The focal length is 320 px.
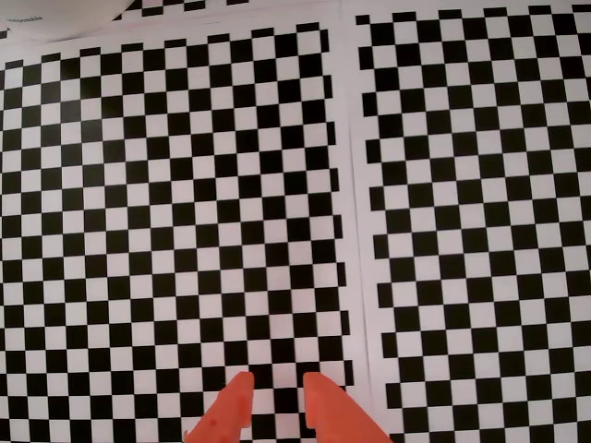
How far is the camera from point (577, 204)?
10.8cm

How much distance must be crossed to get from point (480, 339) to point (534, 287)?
0.083ft

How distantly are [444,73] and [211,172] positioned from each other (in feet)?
0.285

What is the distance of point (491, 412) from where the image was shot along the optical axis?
0.108 meters

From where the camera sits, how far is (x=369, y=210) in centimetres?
11.0

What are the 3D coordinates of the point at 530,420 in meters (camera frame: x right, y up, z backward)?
(0.081, -0.067, -0.108)

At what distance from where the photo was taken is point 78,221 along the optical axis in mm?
113

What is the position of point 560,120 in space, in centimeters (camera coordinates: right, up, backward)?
(9.1, 3.6, -10.8)

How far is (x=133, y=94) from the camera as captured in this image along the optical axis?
11.3cm

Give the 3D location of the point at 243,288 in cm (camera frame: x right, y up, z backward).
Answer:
(-1.7, -2.2, -11.1)

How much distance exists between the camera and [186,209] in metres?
0.112

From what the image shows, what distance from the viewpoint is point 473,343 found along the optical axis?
0.109m

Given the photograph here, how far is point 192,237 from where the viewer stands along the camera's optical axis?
0.112 metres

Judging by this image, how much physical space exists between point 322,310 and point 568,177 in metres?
0.095

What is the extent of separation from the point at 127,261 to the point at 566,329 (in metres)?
0.152

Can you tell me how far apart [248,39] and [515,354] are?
0.142 metres

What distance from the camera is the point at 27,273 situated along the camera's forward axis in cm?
11.3

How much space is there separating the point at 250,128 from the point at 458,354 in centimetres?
10.5
